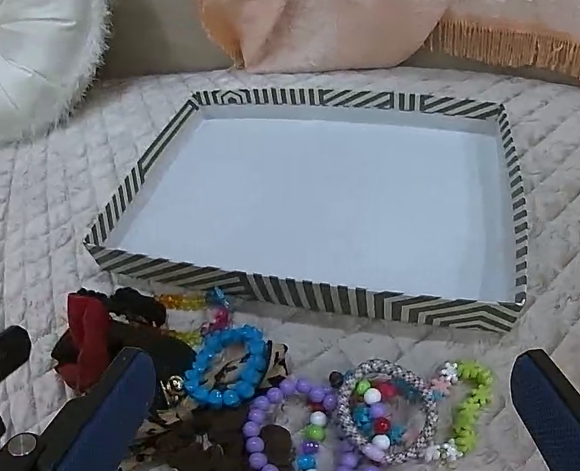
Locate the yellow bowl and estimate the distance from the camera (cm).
not found
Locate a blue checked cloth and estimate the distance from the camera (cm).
not found
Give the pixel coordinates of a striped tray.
155,163
